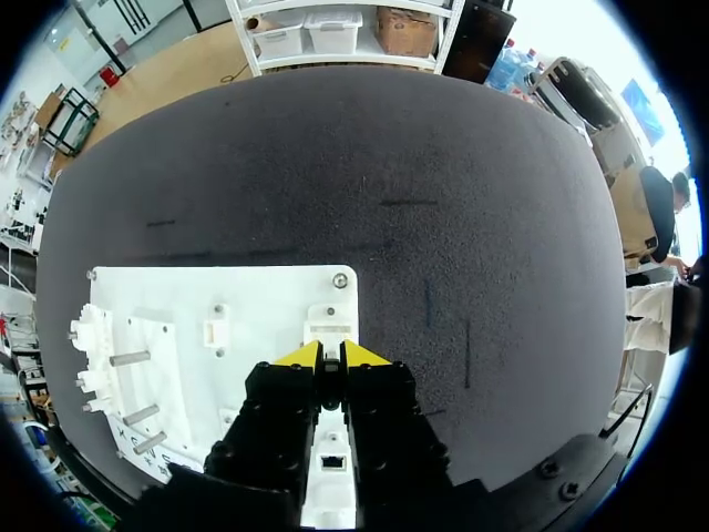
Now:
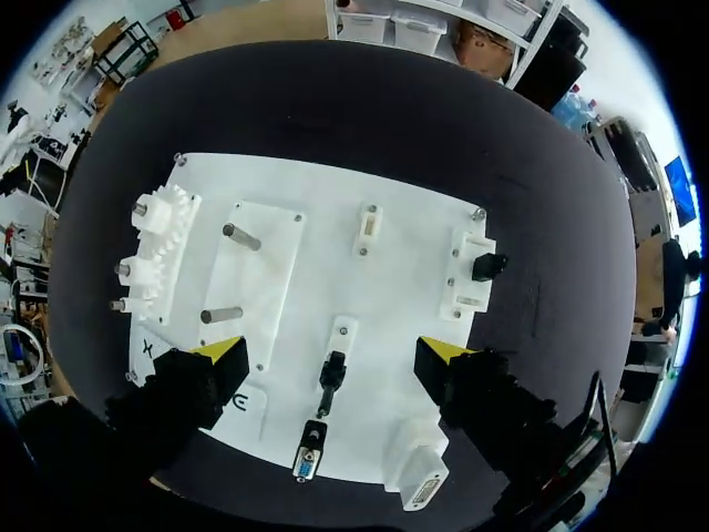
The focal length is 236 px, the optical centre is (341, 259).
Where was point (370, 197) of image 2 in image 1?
[219, 294]
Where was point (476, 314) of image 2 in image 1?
hidden
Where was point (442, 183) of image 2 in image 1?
[297, 248]
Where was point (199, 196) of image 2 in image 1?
[109, 311]
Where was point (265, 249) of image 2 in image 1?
[154, 359]
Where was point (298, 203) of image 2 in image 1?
[167, 312]
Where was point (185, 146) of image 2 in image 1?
[96, 257]
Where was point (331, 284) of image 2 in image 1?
[208, 383]
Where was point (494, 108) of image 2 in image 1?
[377, 109]
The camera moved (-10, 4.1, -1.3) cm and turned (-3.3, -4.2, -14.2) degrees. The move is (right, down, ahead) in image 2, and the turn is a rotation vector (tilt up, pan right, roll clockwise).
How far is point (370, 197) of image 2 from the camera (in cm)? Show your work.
In image 1: (219, 294)
Lens distortion: too large to triangulate
Estimated depth ≈ 16.9 cm
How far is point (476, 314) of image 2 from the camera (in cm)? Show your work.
In image 1: hidden, so can't triangulate
Estimated depth ≈ 16.2 cm
